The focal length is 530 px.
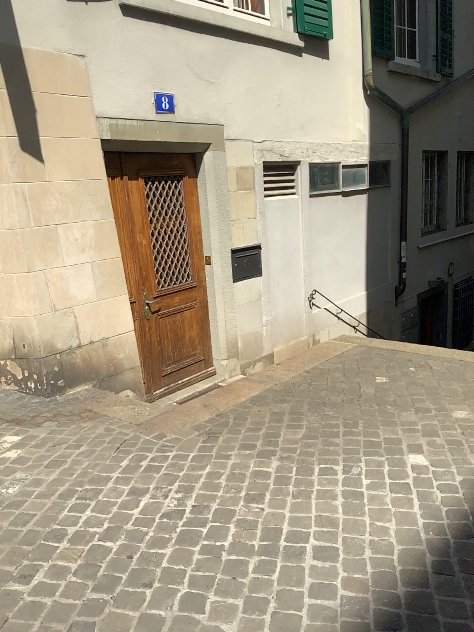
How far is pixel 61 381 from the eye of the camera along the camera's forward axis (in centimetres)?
390

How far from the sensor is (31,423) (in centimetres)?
332

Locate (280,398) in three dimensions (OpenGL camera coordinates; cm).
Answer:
(29, -56, -359)

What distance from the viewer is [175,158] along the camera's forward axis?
194 inches

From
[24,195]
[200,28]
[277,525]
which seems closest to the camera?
[277,525]

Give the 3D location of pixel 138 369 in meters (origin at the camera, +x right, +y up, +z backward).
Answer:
(-0.81, -0.44, -4.37)

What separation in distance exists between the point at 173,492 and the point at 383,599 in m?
1.04

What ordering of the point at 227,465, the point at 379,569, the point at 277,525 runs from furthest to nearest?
the point at 227,465 → the point at 277,525 → the point at 379,569

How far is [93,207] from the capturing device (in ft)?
13.3

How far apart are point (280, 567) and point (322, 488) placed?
546 mm

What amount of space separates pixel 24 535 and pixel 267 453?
120 cm

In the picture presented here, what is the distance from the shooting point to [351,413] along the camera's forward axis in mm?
3239

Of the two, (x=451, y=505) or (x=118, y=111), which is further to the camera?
(x=118, y=111)

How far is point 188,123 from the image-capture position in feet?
15.5

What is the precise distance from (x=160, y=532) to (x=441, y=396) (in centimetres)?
213

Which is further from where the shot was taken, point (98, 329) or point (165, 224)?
point (165, 224)

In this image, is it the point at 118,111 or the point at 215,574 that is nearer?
the point at 215,574

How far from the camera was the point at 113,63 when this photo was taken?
415cm

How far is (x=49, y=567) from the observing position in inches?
78.3

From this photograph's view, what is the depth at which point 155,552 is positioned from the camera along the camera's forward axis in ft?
6.73

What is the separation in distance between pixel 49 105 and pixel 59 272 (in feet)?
3.87

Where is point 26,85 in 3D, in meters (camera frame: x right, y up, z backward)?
(-1.38, 1.51, -3.49)

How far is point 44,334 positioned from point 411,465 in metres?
2.62
